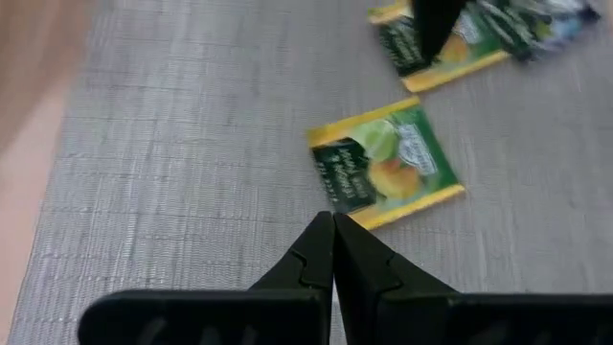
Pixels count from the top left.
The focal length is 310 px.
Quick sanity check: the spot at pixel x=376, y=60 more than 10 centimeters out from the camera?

Yes.

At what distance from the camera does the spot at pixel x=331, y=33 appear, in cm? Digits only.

20.5

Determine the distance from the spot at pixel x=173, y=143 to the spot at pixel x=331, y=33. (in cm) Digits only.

12.3

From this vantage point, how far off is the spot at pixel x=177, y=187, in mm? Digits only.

172

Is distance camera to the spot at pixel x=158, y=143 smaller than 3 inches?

No.

